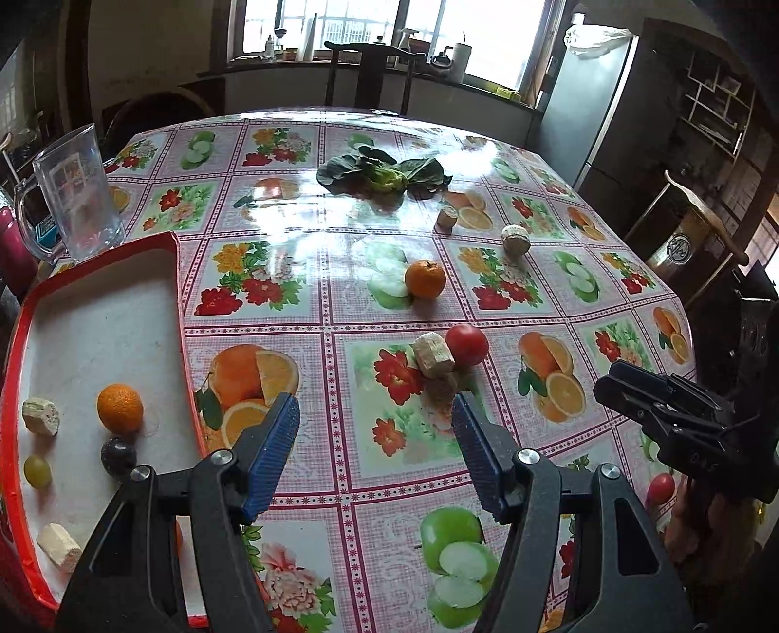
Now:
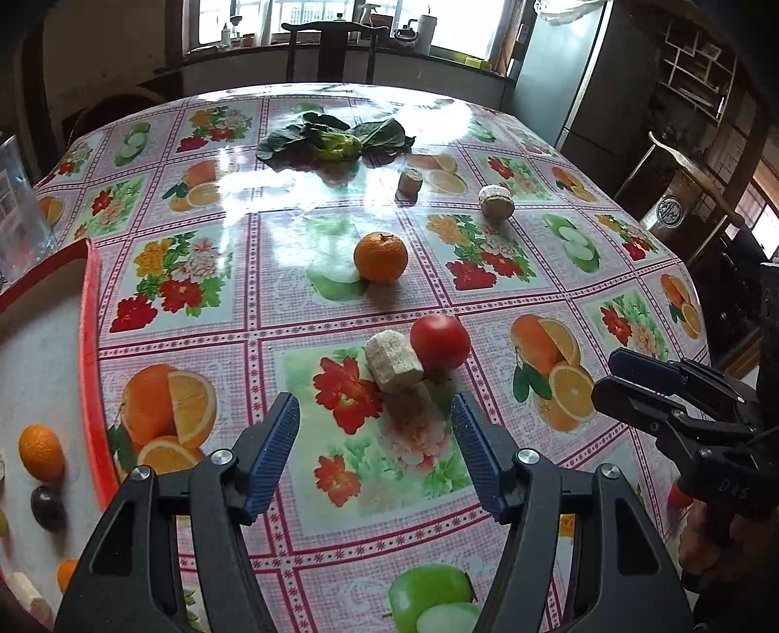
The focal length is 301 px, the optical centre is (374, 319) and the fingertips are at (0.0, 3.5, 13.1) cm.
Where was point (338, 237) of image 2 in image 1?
[390, 260]
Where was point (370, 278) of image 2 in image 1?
[417, 295]
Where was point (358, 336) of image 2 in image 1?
[407, 336]
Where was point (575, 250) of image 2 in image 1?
[578, 283]
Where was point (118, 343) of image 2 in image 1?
[204, 324]
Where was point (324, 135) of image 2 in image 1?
[377, 170]
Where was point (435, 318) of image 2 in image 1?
[465, 327]
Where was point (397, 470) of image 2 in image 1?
[432, 433]
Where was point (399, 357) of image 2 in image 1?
[440, 350]
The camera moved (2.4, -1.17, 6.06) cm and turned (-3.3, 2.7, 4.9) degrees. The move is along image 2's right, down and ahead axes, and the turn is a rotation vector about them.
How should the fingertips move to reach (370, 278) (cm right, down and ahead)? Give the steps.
In image 1: (417, 295)
Lens distortion: small
Without the rotation = (417, 295) rotated by (3.3, -2.7, -4.9) degrees = (400, 275)
Shift in x = 400 - 370 = 30 px
Pixels from centre = 400 - 374 = 26 px
Depth = (focal length × move right - pixels from centre × move ahead) / shift = (301 × 2.4 - 26 × 6.06) / 30 = (722.4 - 157.56) / 30 = 564.84 / 30 = 18.8 cm
Right of the camera = (x - centre x) × depth / focal length = (370 - 374) × 18.8 / 301 = -0.2 cm
Down from the camera = (y - centre y) × depth / focal length = (278 - 319) × 18.8 / 301 = -2.6 cm
Offset = (right, down, depth) - fingertips = (-0.2, -2.6, 18.8) - (0.0, 3.5, 13.1) = (-0.2, -6.1, 5.7) cm
Between the fingers? no
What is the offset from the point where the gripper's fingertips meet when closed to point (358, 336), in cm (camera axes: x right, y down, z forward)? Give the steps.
In image 1: (407, 336)
Lens distortion: small
Without the rotation = (407, 336) rotated by (3.3, -2.7, -4.9) degrees = (393, 316)
Shift in x = 393 - 358 = 35 px
Pixels from centre = 393 - 374 = 19 px
Depth = (focal length × move right - pixels from centre × move ahead) / shift = (301 × 2.4 - 19 × 6.06) / 35 = (722.4 - 115.14) / 35 = 607.26 / 35 = 17.4 cm
Right of the camera = (x - centre x) × depth / focal length = (358 - 374) × 17.4 / 301 = -0.9 cm
Down from the camera = (y - centre y) × depth / focal length = (336 - 319) × 17.4 / 301 = 1.0 cm
Offset = (right, down, depth) - fingertips = (-0.9, 1.0, 17.4) - (0.0, 3.5, 13.1) = (-0.9, -2.5, 4.3) cm
Between the fingers? no
